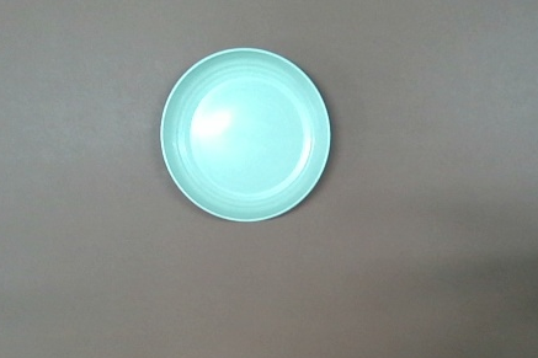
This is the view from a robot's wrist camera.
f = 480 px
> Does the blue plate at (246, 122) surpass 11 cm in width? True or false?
true
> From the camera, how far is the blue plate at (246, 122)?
57.6 cm
